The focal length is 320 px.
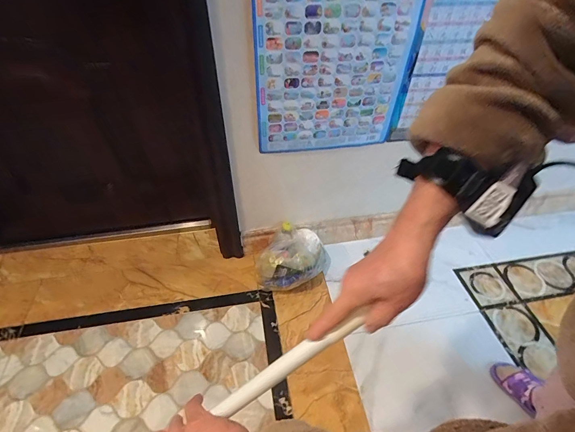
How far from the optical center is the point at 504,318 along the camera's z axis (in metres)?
1.103

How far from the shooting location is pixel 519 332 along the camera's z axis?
107.0cm

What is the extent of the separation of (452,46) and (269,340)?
1.011 m

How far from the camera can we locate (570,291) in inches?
46.87

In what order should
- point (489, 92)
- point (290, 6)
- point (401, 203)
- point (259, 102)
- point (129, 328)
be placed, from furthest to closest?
point (401, 203) > point (129, 328) > point (259, 102) > point (290, 6) > point (489, 92)

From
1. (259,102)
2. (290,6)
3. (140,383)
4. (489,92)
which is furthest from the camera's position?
(140,383)

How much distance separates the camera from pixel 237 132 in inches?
36.85

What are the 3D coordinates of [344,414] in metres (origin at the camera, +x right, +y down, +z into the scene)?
(0.160, 0.554, 0.892)

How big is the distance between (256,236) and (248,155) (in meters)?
0.374

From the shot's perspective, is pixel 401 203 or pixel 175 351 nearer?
pixel 175 351

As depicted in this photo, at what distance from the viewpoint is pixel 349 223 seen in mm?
1284

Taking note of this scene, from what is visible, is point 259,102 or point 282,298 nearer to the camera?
point 259,102

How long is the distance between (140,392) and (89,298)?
42.4 cm

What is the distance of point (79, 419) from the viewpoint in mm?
901

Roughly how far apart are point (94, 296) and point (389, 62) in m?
1.230

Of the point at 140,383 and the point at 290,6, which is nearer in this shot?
the point at 290,6

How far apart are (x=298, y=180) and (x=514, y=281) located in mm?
903

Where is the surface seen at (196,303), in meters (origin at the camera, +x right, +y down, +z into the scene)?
(-0.325, 0.313, 1.139)

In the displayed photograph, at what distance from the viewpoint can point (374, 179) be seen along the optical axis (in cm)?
119.2

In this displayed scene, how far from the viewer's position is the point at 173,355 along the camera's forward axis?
1.017 metres

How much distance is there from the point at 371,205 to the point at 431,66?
0.539 meters

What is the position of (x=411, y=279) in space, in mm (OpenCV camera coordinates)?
(117, 59, 300)

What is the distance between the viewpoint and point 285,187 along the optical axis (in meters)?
1.082
